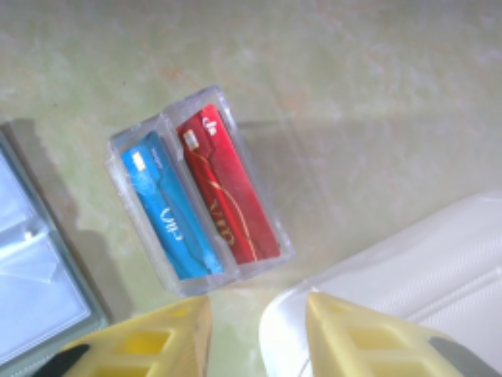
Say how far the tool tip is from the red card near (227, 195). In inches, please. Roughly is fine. 4 inches
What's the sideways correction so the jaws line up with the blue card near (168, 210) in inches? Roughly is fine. 2 inches left
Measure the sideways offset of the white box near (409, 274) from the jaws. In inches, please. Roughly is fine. 3 inches right
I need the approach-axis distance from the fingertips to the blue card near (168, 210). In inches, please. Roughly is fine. 4 inches
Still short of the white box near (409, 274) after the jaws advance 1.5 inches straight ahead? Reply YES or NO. YES
